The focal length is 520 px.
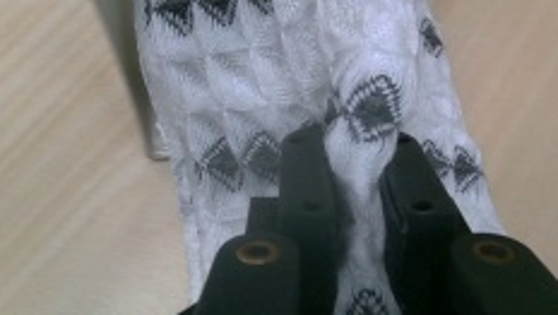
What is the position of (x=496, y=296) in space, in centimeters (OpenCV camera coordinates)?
(2.6, 1.7, 6.2)

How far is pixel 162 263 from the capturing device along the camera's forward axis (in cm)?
13.3

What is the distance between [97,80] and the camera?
0.15 m

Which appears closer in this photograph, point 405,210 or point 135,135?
point 405,210

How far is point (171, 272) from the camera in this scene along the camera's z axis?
0.13 m

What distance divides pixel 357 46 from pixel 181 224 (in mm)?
65

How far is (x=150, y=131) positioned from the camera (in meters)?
0.14

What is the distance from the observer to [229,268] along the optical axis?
0.07m

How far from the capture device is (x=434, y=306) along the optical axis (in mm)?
79

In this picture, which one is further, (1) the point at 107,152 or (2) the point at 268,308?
(1) the point at 107,152

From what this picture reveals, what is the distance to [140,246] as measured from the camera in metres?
0.14

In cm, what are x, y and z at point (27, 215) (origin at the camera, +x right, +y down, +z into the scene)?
(-6.5, 1.5, 13.8)

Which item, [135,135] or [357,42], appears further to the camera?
[135,135]

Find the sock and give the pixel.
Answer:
(280,3)

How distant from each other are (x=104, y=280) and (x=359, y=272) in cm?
7.6

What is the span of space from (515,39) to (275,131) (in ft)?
0.29

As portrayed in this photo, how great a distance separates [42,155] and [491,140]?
4.85 inches

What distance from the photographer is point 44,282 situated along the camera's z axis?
5.23 inches
